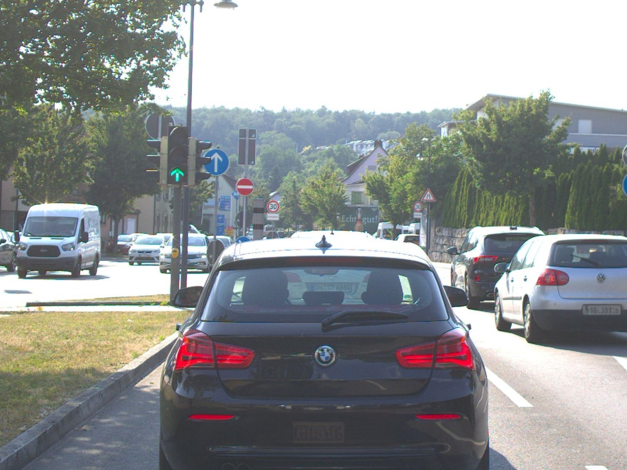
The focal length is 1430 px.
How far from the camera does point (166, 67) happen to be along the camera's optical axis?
16.5 m

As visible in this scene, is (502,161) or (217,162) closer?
(217,162)

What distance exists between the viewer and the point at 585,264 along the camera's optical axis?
18.3 metres

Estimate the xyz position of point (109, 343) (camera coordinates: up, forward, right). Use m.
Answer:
(-1.28, 17.12, -2.44)

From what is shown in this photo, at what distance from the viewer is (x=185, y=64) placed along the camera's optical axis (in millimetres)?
16621

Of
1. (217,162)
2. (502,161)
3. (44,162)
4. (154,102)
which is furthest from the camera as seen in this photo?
(44,162)

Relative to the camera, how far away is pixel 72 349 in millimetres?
16188

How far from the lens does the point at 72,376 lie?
13.1 metres

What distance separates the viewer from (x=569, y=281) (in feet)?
59.7

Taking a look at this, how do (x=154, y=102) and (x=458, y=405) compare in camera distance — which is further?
(x=154, y=102)

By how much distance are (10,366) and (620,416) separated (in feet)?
19.8

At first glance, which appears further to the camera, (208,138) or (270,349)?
(208,138)

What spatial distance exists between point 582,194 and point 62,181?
91.7 feet

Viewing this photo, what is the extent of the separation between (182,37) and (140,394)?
4.68m

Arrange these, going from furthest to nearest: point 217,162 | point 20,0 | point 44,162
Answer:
point 44,162, point 217,162, point 20,0

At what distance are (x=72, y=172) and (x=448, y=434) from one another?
7042cm

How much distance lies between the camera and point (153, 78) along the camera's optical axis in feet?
52.0

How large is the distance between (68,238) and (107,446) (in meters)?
37.3

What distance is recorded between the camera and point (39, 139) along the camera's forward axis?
203ft

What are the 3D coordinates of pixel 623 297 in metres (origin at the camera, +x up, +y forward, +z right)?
(-0.80, 18.21, 3.95)

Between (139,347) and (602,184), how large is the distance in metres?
43.4

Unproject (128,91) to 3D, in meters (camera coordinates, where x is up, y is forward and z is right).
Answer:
(1.60, 16.06, -2.08)

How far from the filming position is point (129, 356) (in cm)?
1519
